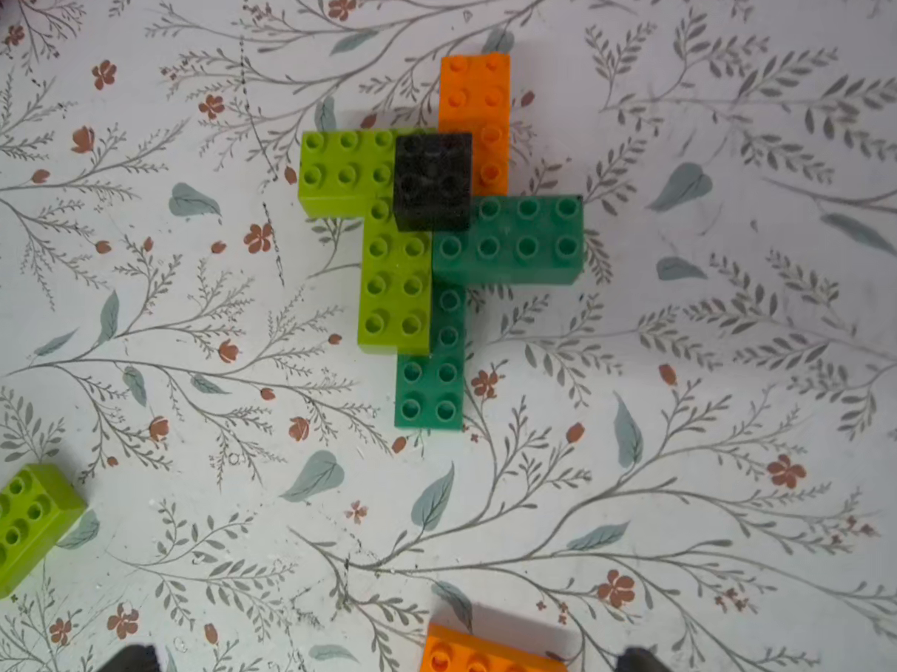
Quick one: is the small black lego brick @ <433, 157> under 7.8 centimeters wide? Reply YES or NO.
YES
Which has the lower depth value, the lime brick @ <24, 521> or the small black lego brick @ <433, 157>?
Pretty sure it's the small black lego brick.
